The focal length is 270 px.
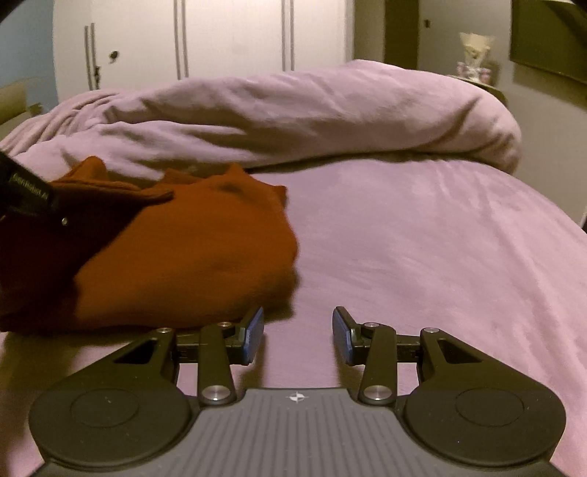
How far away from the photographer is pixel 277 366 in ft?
0.497

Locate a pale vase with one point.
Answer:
[473, 51]

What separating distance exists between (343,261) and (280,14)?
2206 mm

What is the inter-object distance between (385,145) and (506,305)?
1.051 ft

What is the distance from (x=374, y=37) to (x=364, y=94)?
129.30 inches

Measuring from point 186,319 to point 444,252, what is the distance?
0.225m

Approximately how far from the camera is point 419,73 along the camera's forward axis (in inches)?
15.98

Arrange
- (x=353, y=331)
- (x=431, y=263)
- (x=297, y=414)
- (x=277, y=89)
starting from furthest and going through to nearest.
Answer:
1. (x=277, y=89)
2. (x=431, y=263)
3. (x=353, y=331)
4. (x=297, y=414)

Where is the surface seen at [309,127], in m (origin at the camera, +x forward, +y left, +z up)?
(0.361, -0.015, 0.173)

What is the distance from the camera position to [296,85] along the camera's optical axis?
35.5cm

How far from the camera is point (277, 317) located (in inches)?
7.14

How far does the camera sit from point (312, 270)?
0.221m

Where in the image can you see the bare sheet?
(421, 239)

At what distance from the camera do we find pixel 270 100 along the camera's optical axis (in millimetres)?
350

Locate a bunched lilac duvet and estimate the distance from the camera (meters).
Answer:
(293, 117), 0.354 meters

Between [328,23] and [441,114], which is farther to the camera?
[328,23]

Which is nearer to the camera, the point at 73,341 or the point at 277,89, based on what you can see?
the point at 73,341

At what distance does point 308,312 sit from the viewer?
18.5 centimetres

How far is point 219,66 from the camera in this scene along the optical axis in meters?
1.683

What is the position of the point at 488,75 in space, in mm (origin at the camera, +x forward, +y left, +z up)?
(1300, -1351, 1244)
